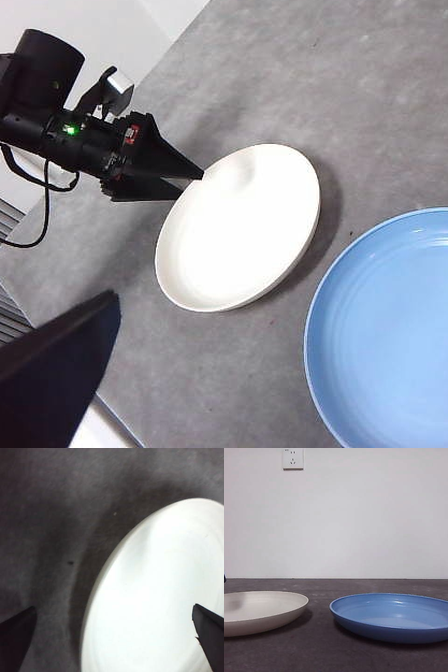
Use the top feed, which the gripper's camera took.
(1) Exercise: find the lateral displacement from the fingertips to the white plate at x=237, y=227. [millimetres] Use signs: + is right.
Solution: -64
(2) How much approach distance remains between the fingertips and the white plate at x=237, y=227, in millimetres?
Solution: 365
